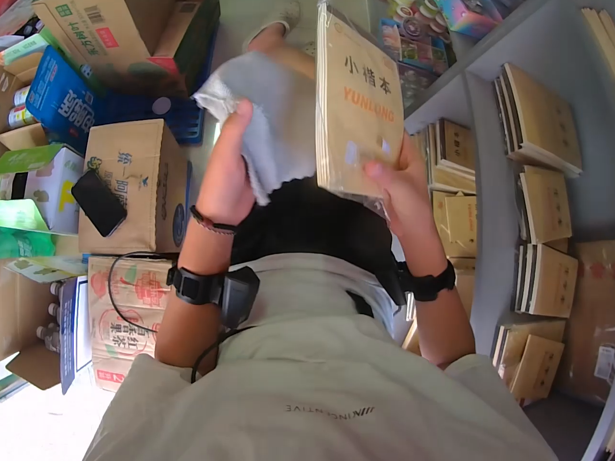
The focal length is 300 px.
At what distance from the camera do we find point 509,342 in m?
0.416

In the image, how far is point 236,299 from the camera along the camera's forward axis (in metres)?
0.299

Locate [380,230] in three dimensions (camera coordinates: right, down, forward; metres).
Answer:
(0.097, 0.000, 0.384)

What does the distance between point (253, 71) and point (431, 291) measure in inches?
12.51

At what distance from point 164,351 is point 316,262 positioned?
236 millimetres

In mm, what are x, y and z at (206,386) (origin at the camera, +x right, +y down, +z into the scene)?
(-98, 153, 249)

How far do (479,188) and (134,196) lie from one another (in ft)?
2.223

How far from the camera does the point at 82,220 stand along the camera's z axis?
0.496 m

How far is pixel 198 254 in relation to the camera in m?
0.288

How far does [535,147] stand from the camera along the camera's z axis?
41.2 centimetres

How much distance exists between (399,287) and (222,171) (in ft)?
0.895

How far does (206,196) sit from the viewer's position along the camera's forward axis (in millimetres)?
259

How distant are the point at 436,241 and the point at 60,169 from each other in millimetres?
708

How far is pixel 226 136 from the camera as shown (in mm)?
226

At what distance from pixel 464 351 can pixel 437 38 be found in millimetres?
1237

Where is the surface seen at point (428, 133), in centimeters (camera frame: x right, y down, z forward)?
(37.2, -29.7, 81.6)

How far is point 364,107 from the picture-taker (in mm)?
258

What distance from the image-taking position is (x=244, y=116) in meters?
0.221

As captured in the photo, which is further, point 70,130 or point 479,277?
point 70,130

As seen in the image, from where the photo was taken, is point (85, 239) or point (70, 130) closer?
point (85, 239)
